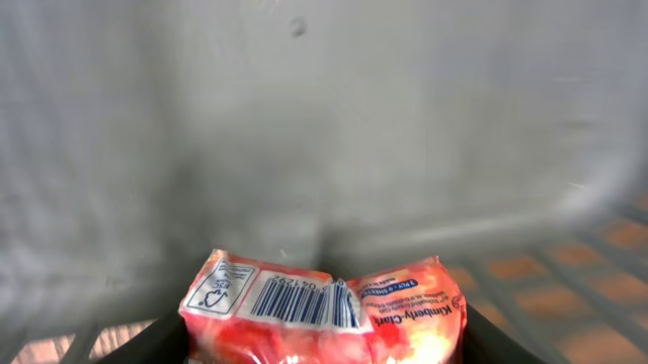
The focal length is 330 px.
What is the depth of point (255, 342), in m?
0.065
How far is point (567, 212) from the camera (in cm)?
18.2
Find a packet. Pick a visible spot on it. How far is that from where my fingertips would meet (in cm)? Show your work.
Where the fingertips would meet: at (321, 298), depth ≈ 9.5 cm
Packet: at (270, 313), depth ≈ 6.9 cm
Forward = object depth - fingertip depth = 6.9 - 9.5 = -2.6 cm
Right of the fingertips ≈ -1.0 cm
Down from the fingertips ≈ -0.6 cm
Distance = sqrt(forward^2 + right^2 + down^2) = sqrt((-2.6)^2 + (-1.0)^2 + (-0.6)^2) = 2.8 cm
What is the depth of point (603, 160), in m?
0.180
